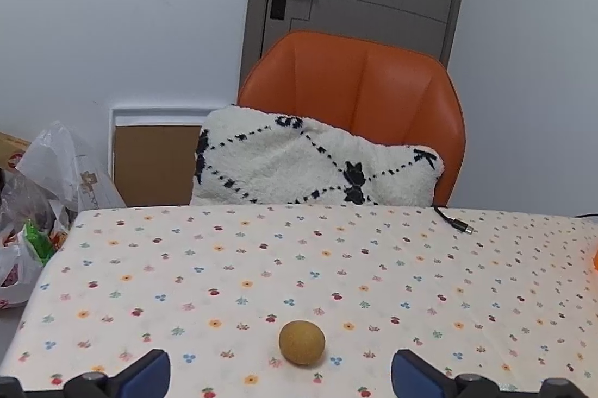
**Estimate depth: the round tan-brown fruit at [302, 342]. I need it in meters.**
0.229 m

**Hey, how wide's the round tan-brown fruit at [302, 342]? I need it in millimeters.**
27 mm

